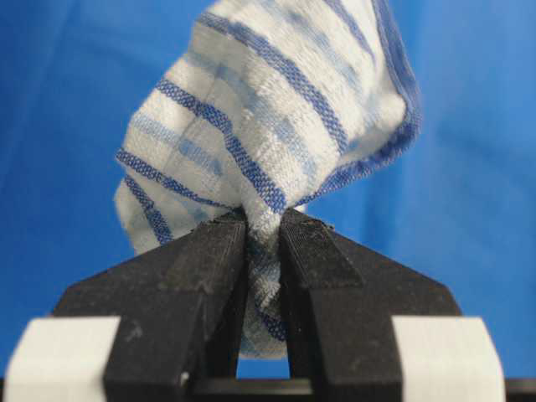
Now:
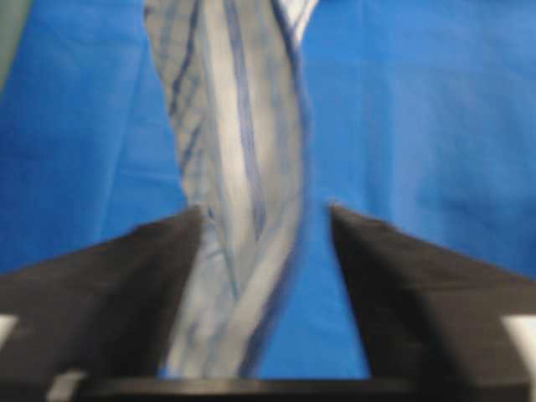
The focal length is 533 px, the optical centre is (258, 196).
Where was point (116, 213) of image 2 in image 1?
[70, 93]
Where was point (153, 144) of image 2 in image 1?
[129, 19]
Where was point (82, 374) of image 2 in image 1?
on the gripper
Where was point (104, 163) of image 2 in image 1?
[62, 31]
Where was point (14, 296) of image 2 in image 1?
on the gripper
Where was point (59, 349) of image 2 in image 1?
on the gripper
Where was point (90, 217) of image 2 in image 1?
[35, 93]
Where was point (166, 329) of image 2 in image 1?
on the gripper
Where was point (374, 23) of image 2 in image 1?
out of view
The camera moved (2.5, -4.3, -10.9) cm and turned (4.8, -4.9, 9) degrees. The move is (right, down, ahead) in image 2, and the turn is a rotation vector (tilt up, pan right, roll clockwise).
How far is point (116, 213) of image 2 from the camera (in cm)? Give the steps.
In image 1: (70, 93)
Lens distortion: small
Corrected for the turn = (70, 93) rotated by (-4.8, 4.9, -9) degrees = (112, 167)
Disparity in y = 167 - 213 = -46 px
Pixels from centre = 167 - 196 = -29 px
Depth = (focal length * move down - pixels from centre * move ahead) / disparity = (533 * (-4.3) - (-29) * (-10.9)) / (-46) = (-2291.9 - 316.1) / (-46) = -2608 / (-46) = 56.7 cm
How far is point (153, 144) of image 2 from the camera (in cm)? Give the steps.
In image 1: (129, 19)
Lens distortion: small
Corrected for the turn = (129, 19) rotated by (-4.8, 4.9, -9) degrees = (157, 88)
Disparity in y = 88 - 144 = -56 px
Pixels from centre = 88 - 196 = -108 px
Depth = (focal length * move down - pixels from centre * move ahead) / disparity = (533 * (-4.3) - (-108) * (-10.9)) / (-56) = (-2291.9 - 1177.2) / (-56) = -3469.1 / (-56) = 61.9 cm
